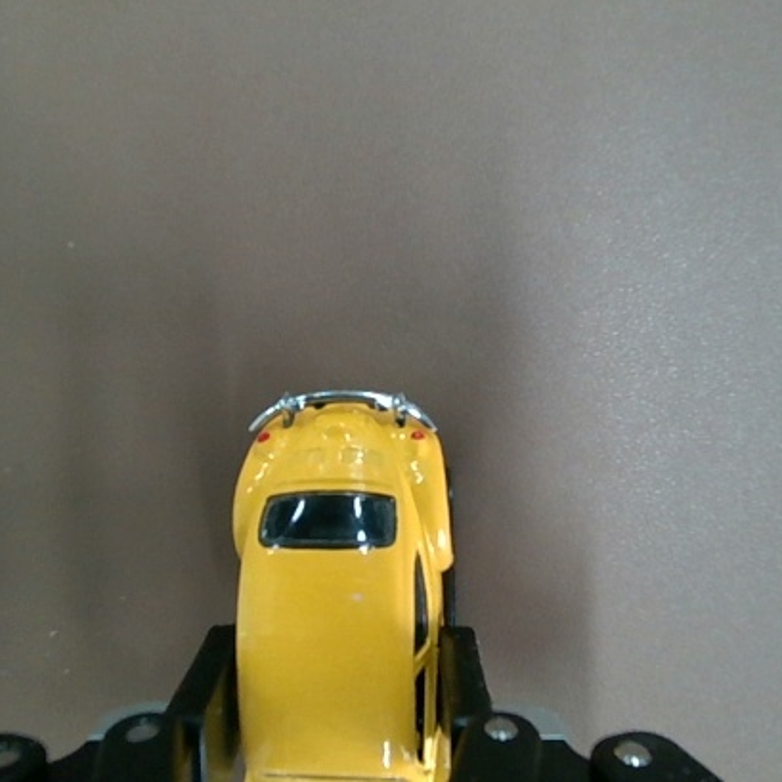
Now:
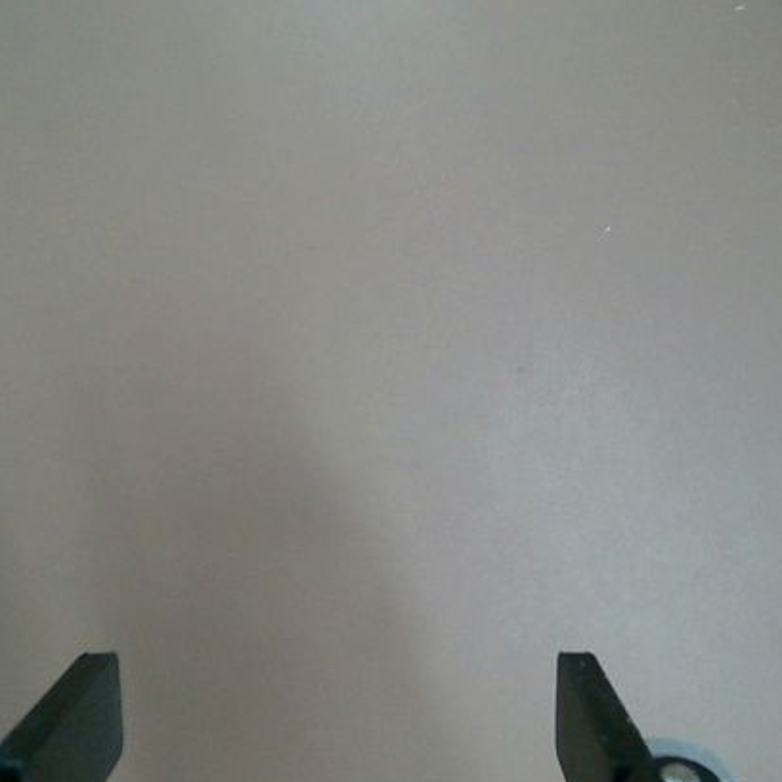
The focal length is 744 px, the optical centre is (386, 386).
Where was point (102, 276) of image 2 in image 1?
out of view
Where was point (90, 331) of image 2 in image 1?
out of view
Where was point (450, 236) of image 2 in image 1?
out of view
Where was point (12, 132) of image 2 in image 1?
out of view
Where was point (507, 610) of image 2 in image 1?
out of view
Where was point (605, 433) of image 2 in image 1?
out of view
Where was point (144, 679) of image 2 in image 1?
[33, 116]
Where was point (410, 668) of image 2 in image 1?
[652, 272]
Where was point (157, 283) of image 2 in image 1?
out of view
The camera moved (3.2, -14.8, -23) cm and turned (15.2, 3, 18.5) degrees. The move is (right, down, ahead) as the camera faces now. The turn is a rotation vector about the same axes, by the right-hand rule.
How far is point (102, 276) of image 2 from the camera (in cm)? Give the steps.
In image 1: out of view, so can't triangulate
Depth by eye ≈ 45.2 cm
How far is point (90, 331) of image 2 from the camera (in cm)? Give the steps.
In image 1: out of view, so can't triangulate
Depth by eye ≈ 44.6 cm
